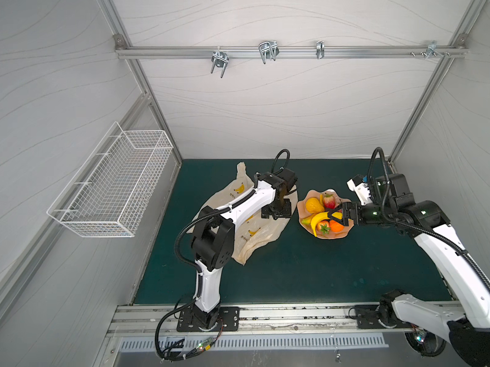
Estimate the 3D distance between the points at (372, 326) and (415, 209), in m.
0.486
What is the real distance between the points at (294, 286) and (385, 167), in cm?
53.4
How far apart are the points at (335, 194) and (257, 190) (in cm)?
53.2
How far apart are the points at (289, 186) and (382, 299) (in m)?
0.452
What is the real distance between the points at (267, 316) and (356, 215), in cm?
47.4
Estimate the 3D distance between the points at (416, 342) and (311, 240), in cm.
46.8
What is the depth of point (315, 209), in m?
0.970
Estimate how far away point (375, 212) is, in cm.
59.3
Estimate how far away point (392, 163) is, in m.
1.291
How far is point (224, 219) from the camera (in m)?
0.518
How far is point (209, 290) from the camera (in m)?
0.588
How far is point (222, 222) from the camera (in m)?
0.529
